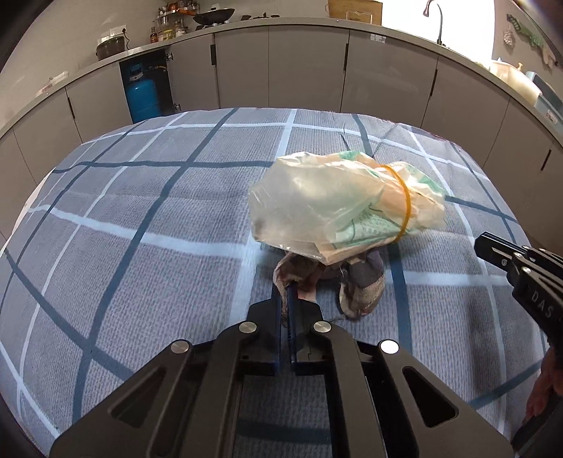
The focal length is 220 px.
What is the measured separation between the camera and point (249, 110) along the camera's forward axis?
328mm

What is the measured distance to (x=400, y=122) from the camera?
86.8cm

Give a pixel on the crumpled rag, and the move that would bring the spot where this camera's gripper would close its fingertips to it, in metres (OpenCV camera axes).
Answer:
(299, 271), offset (0.010, -0.014, -0.017)

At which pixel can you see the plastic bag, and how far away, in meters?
(338, 208), 0.089 meters

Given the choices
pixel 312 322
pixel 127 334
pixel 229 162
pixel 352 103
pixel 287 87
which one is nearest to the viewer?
pixel 312 322

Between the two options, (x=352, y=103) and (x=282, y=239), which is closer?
(x=282, y=239)

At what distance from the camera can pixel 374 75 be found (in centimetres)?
76.1

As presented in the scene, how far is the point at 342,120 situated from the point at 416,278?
0.862 feet

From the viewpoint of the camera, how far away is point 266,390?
0.091m

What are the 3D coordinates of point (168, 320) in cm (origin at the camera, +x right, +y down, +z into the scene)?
(-7.0, 5.5, 11.4)

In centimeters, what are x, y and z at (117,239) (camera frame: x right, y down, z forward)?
(-14.7, 0.7, 15.4)

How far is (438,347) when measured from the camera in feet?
0.329

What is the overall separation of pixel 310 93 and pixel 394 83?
1.466 ft

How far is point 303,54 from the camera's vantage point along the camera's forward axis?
826 mm

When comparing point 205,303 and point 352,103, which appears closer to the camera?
point 205,303

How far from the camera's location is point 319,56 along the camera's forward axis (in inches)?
31.71

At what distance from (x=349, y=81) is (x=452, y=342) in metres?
1.121

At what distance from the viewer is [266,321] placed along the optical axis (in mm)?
81
